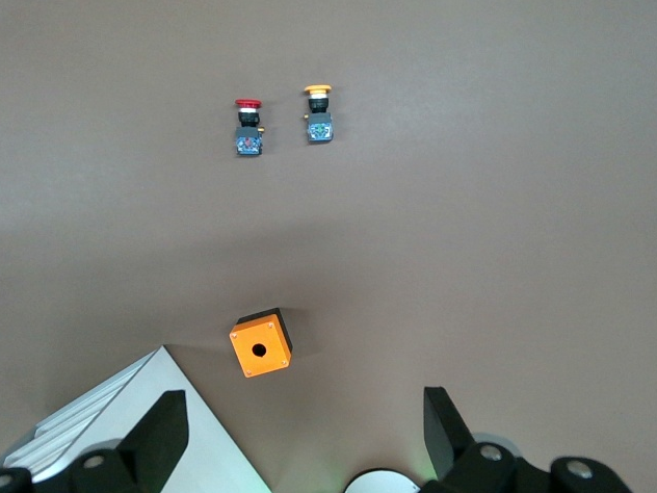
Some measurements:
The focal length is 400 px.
The spot at pixel 209,337 is at a depth of 680 mm.
The spot at pixel 325,93 is at a depth of 572 mm.
The orange-yellow-capped button seen at 318,115 is at a depth of 576 mm.
